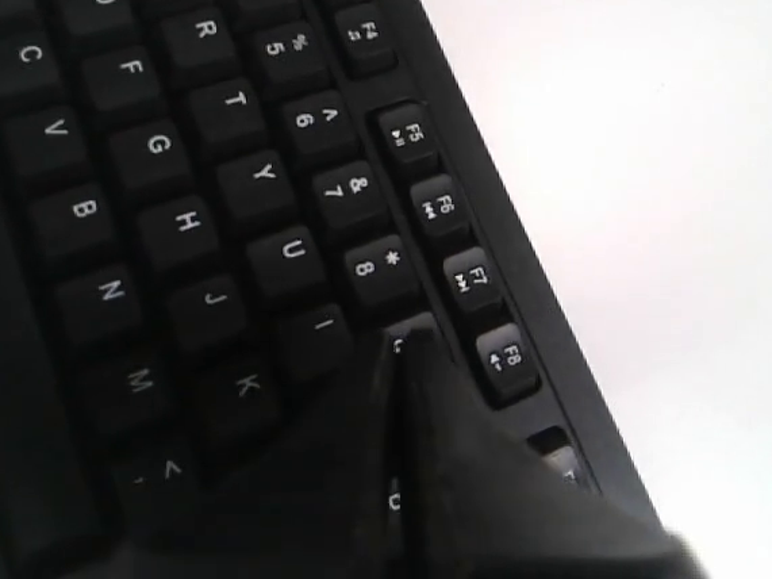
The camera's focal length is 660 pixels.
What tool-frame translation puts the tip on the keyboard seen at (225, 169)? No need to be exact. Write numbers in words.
four centimetres to the left, three centimetres up, four centimetres forward

